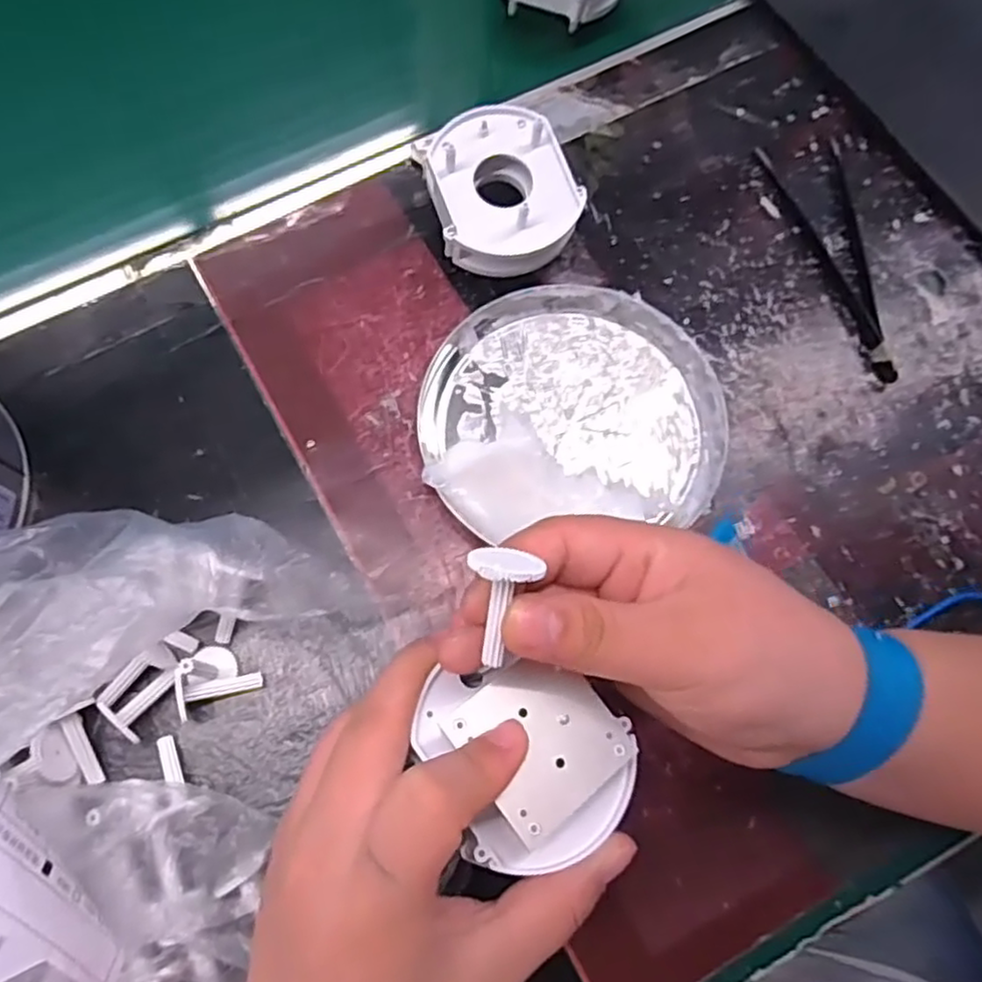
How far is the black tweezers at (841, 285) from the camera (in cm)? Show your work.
Opposite edges: (753, 150), (894, 381)
Actual span parallel to the image plane ≈ 12.8 cm
Span in pixels = √((894 − 753)² + (381 − 150)²) = 271 px
Focal length ≈ 680 px
Distance from the camera = focal length × actual span ÷ span in pixels = 680 × 12.8 ÷ 271 = 32.1 cm
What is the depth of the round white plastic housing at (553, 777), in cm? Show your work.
Opposite edges: (411, 750), (637, 750)
Actual span parallel to the image plane ≈ 6.6 cm
Span in pixels = 637 − 411 = 226 px
Distance from the camera = focal length × actual span ÷ span in pixels = 680 × 6.6 ÷ 226 = 19.9 cm
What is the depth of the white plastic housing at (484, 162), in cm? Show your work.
Opposite edges: (477, 107), (526, 275)
Actual span parallel to the image plane ≈ 7.9 cm
Span in pixels = √((526 − 477)² + (275 − 107)²) = 175 px
Distance from the camera = focal length × actual span ÷ span in pixels = 680 × 7.9 ÷ 175 = 30.7 cm
